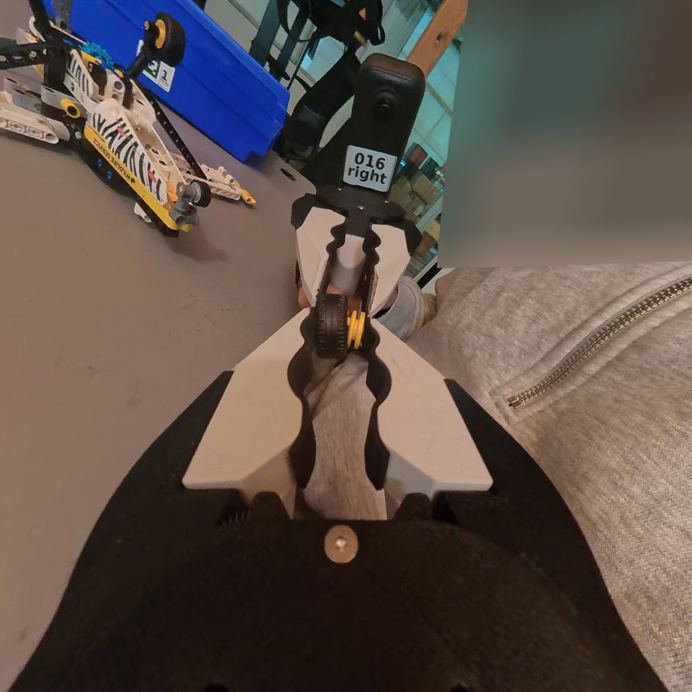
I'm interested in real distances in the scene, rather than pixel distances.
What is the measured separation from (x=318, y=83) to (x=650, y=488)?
2.153 metres

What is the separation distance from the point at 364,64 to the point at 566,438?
24.5cm

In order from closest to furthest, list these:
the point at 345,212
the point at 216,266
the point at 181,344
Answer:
the point at 181,344 < the point at 345,212 < the point at 216,266

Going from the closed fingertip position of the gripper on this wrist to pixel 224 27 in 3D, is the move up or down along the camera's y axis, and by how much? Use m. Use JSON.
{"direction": "up", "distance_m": 4.213}

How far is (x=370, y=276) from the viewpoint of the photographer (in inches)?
5.87

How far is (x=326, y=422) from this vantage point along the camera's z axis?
0.192 m

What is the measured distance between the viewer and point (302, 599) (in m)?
0.044

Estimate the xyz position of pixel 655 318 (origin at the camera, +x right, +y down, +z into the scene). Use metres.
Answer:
(0.145, -0.013, 0.136)

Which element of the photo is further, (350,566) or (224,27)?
(224,27)

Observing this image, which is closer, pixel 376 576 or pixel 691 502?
pixel 376 576

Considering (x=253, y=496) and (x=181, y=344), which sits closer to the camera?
(x=253, y=496)

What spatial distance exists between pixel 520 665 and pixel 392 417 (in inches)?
1.90

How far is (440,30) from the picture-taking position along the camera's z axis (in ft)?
6.736

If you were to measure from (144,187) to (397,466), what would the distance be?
0.742 feet

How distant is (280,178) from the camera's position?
51.3 cm

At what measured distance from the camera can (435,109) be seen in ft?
14.955

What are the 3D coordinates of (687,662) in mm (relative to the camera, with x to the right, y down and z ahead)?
(101, 93, 86)

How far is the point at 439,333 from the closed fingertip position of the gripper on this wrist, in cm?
12.1

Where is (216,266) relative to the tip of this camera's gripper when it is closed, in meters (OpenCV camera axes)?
(-0.107, -0.052, 0.089)

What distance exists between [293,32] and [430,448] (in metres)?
2.816

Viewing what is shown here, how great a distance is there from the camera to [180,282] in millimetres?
205

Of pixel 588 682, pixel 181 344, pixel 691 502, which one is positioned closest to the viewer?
pixel 588 682

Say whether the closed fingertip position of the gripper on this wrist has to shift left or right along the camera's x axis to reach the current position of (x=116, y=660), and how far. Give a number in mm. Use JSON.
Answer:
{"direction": "left", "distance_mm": 30}

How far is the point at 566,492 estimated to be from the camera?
0.407 feet

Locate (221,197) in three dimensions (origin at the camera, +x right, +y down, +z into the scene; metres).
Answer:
(-0.139, -0.166, 0.326)

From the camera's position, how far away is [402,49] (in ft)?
12.744

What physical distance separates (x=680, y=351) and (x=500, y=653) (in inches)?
6.06
